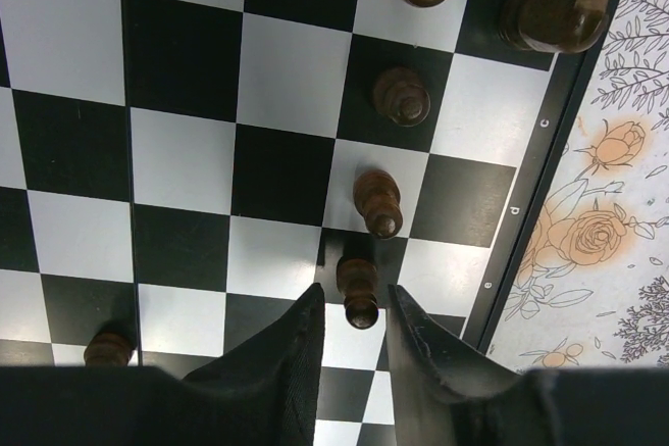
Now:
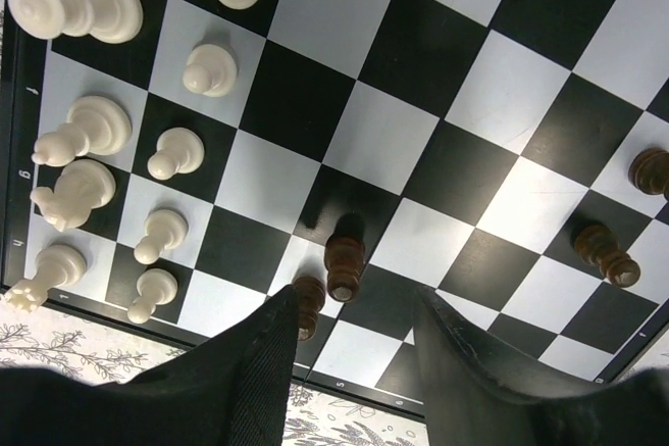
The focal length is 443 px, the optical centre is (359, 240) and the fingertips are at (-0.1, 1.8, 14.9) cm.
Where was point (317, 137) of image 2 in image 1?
[19, 249]
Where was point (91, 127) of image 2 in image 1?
out of view
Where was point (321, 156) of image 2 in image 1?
[35, 267]
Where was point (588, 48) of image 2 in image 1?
[241, 93]
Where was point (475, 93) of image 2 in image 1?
[150, 169]
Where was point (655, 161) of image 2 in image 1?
[362, 188]
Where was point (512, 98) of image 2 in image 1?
[190, 164]
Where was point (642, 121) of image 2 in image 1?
[340, 149]
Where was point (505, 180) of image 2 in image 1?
[229, 242]
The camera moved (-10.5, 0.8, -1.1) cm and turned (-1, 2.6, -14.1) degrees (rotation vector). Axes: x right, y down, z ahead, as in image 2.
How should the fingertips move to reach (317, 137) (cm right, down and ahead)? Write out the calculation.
In image 1: (19, 249)
Lens distortion: small
With the camera's turn undone = (19, 249) rotated by (1, -2.6, 14.1) degrees = (-5, 153)
Parallax in x = -5 - 317 = -322 px
Pixels from centre = -5 - 359 = -364 px
Depth = (focal length × move right - pixels from centre × move ahead) / parallax = (443 × (-10.5) - (-364) × (-1.1)) / (-322) = (-4651.5 - 400.4) / (-322) = -5051.9 / (-322) = 15.7 cm
Right of the camera = (x - centre x) × depth / focal length = (317 - 359) × 15.7 / 443 = -1.5 cm
Down from the camera = (y - centre y) × depth / focal length = (137 - 240) × 15.7 / 443 = -3.7 cm
From the fingertips = (right, down, depth) - fingertips = (-1.5, -3.7, 15.7) - (-0.1, 1.8, 14.9) = (-1.4, -5.5, 0.8) cm
If I closed now, would that point be between the fingertips? no
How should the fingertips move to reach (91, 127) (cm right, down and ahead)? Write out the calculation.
In image 1: out of view, so can't triangulate
Depth ≈ 14.0 cm
Right of the camera = (x - centre x) × depth / focal length = (91 - 359) × 14.0 / 443 = -8.5 cm
Down from the camera = (y - centre y) × depth / focal length = (127 - 240) × 14.0 / 443 = -3.6 cm
From the fingertips = (right, down, depth) - fingertips = (-8.5, -3.6, 14.0) - (-0.1, 1.8, 14.9) = (-8.4, -5.4, -0.9) cm
If I closed now, would that point be between the fingertips? no
